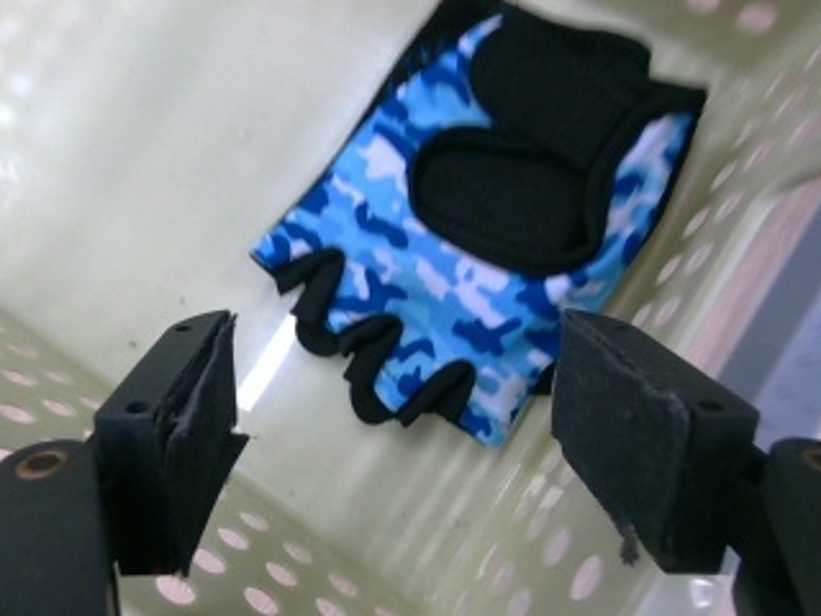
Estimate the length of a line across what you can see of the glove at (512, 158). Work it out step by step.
Physical size ≈ 13.0 cm
Endpoints: (350, 384), (605, 31)
Size in the image = √((605 − 350)² + (384 − 31)²) = 435 px
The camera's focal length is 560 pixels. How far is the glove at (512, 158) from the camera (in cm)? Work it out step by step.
Depth = focal length × physical size / size in the image = 560 × 13.0 / 435 = 16.7 cm
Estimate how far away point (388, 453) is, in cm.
17.7
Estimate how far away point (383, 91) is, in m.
0.170
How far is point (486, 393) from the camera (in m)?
0.156
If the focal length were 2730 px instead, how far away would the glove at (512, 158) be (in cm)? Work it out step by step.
Depth = focal length × physical size / size in the image = 2730 × 13.0 / 435 = 81.6 cm
